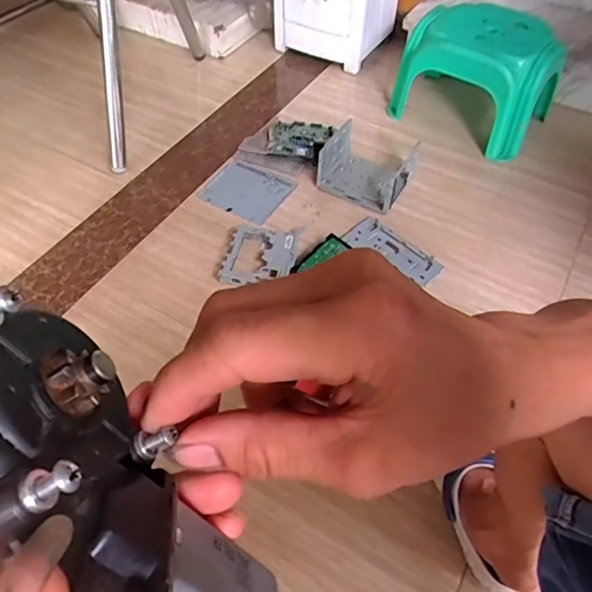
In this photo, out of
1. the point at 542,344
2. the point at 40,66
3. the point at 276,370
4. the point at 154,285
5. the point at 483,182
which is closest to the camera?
the point at 276,370

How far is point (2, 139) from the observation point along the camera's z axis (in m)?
1.195

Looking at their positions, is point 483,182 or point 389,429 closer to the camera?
point 389,429

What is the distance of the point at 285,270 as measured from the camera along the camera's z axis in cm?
92.3

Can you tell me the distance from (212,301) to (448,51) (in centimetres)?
108.0

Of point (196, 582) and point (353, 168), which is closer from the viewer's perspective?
point (196, 582)

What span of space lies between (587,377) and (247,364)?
14.0cm

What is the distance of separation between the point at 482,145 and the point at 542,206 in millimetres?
193

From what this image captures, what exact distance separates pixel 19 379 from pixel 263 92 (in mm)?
1241

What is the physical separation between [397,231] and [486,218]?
0.194 m

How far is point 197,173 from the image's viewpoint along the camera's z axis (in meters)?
1.137

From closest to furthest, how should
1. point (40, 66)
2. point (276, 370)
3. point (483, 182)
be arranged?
1. point (276, 370)
2. point (483, 182)
3. point (40, 66)

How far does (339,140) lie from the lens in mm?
1080

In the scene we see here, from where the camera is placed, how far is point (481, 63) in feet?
3.235

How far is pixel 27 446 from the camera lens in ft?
0.414

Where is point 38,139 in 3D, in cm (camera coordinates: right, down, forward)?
(-61.9, -37.5, 119.4)

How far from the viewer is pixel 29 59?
4.577 ft

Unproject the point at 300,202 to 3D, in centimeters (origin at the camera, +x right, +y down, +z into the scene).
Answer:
(0.9, -20.1, 106.5)

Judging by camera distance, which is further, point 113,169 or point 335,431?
point 113,169

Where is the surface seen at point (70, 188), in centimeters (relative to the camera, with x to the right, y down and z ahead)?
(-50.2, -23.9, 110.7)

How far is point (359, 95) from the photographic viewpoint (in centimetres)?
126.5

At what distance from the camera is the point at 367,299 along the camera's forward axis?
5.68 inches

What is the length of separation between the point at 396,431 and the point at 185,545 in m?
0.073
